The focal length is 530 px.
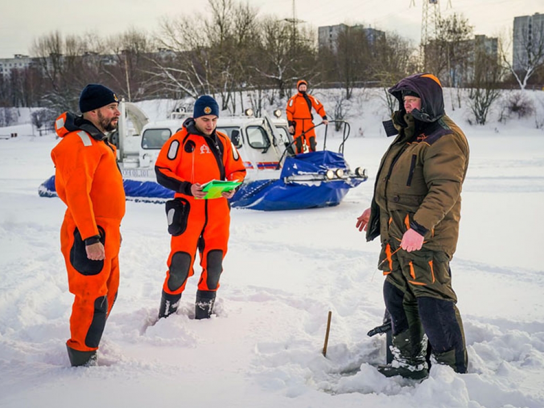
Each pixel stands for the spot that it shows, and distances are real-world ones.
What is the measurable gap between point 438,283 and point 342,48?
138 feet

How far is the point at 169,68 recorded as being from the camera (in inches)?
1168

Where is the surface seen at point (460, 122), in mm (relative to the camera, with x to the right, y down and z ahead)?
(11135, -4818, 31181)

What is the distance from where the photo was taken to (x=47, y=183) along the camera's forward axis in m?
11.1

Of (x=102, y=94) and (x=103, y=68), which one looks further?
(x=103, y=68)

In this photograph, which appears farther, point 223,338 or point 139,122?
point 139,122

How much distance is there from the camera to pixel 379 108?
3433 centimetres

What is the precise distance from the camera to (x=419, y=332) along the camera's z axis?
126 inches

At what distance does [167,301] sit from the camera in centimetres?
405

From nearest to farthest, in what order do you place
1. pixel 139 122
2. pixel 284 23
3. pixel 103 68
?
pixel 139 122, pixel 284 23, pixel 103 68

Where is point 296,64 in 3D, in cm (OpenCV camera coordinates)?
(168, -943, 3566)

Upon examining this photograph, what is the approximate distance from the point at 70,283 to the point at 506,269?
13.5 feet

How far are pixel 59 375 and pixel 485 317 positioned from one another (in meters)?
3.00

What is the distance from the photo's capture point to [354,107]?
35.6 metres

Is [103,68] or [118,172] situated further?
[103,68]

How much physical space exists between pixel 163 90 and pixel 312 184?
81.2ft

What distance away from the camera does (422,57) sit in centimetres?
3667

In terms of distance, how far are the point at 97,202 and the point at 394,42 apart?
140 feet

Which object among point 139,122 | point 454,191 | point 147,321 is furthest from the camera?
point 139,122

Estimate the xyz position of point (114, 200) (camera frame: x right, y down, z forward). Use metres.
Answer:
(-0.98, -0.02, 3.27)

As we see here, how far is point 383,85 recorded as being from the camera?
34.6 m

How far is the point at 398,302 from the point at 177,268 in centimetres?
168

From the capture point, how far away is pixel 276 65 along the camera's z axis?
3460 centimetres
